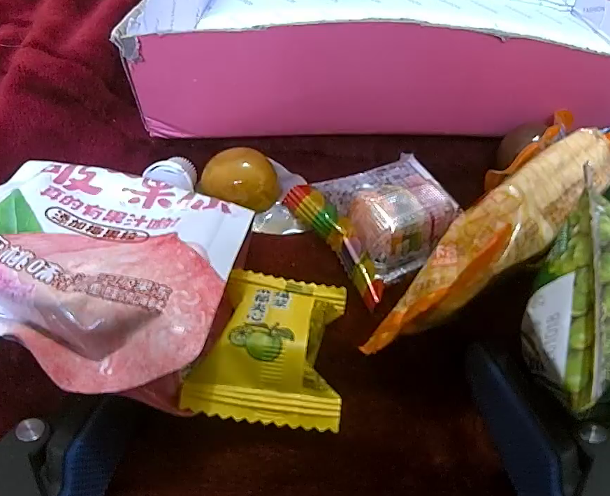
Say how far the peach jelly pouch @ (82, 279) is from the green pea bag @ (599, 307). 3.8 in
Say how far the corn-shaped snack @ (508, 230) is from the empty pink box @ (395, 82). 2.7 in
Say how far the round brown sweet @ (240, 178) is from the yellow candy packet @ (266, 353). 2.8 in
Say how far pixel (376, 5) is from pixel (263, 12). 2.7 in
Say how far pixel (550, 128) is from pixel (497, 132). 0.9 in
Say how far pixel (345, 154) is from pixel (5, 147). 5.3 in
